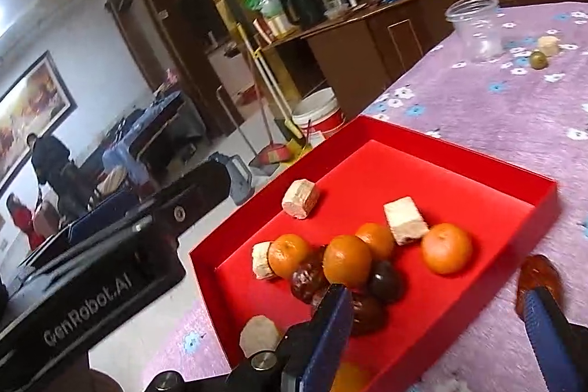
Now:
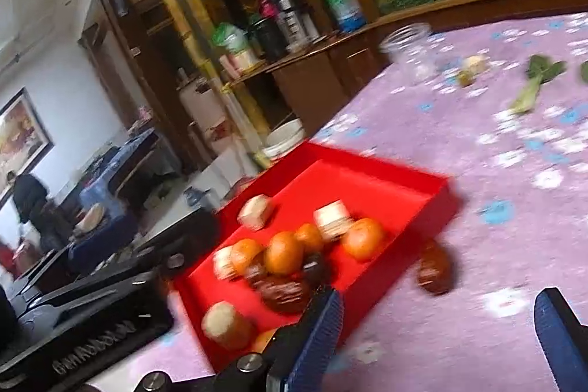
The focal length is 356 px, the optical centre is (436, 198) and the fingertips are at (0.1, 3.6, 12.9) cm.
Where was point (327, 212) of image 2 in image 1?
[397, 211]
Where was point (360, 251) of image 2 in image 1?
[444, 265]
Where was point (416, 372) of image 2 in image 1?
out of view
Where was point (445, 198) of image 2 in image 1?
[549, 207]
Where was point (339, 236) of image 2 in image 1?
[409, 240]
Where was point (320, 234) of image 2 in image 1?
[388, 237]
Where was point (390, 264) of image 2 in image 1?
[484, 284]
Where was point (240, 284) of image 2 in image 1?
[281, 287]
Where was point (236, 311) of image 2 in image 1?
[279, 323]
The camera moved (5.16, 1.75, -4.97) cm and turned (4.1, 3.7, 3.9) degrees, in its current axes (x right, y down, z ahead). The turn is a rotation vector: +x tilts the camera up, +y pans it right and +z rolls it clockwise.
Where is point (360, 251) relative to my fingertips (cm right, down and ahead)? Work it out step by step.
Same point in image 1: (444, 265)
Lens distortion: small
Corrected for the turn = (444, 265) rotated by (-4.1, -3.7, -3.9) degrees = (426, 292)
Disparity in x = 426 - 360 = 66 px
Pixels from centre = 426 - 436 = -10 px
Depth = (focal length * move right - pixels from centre * move ahead) / disparity = (356 * 5.16 - (-10) * (-4.97)) / 66 = (1836.96 - 49.7) / 66 = 1787.26 / 66 = 27.1 cm
Right of the camera = (x - centre x) * depth / focal length = (360 - 436) * 27.1 / 356 = -5.8 cm
Down from the camera = (y - centre y) * depth / focal length = (251 - 198) * 27.1 / 356 = 4.0 cm
Offset = (right, down, depth) - fingertips = (-5.8, 4.0, 27.1) - (0.1, 3.6, 12.9) = (-5.9, 0.4, 14.2) cm
Between the fingers? no
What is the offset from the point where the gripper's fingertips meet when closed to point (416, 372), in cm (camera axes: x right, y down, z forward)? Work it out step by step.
Same point in image 1: out of view, so can't triangulate
Depth ≈ 19.7 cm
Right of the camera ≈ -1.2 cm
Down from the camera ≈ 10.5 cm
Offset = (right, down, depth) - fingertips = (-1.2, 10.5, 19.7) - (0.1, 3.6, 12.9) = (-1.3, 6.9, 6.8) cm
Between the fingers? no
